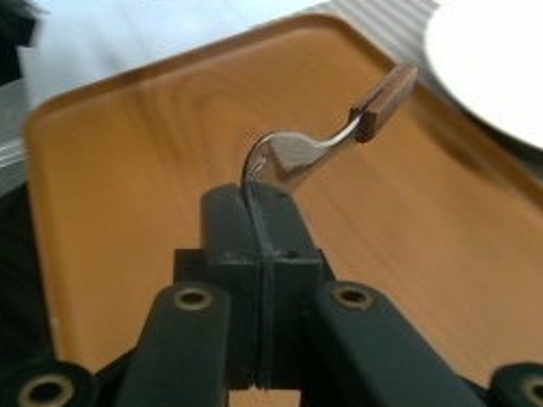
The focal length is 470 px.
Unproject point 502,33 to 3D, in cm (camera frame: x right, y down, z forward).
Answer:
(15.8, -11.8, 35.1)

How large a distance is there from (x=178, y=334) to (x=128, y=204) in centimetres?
23.4

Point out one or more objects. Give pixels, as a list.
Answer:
- wood-handled fork [327, 141]

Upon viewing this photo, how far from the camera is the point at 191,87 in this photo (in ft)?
1.153

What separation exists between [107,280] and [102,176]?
8.1cm

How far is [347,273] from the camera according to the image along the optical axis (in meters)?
0.250

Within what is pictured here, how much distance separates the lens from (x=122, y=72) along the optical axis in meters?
0.378

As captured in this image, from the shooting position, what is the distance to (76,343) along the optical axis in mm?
228

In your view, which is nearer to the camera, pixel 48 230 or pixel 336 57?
pixel 48 230

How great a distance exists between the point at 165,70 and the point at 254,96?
0.079 metres

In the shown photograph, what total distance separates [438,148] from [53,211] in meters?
0.242

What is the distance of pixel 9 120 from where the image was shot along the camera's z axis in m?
1.530

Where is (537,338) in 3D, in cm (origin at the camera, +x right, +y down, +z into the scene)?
(11.6, 6.0, 22.8)

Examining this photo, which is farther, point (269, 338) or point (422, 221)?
point (422, 221)

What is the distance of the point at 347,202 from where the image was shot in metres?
0.279

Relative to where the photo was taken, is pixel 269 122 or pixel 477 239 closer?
pixel 477 239

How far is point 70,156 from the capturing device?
12.29 inches

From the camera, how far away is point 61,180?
0.299m
